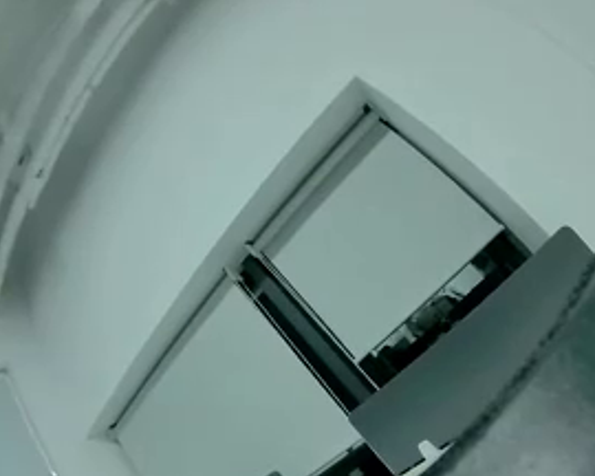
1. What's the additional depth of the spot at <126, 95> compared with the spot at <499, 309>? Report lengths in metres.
0.86 m
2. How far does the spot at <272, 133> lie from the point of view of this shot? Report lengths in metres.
1.17 m
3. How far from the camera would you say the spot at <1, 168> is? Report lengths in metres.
1.30 m
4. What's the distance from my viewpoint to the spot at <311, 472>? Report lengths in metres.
1.05 m
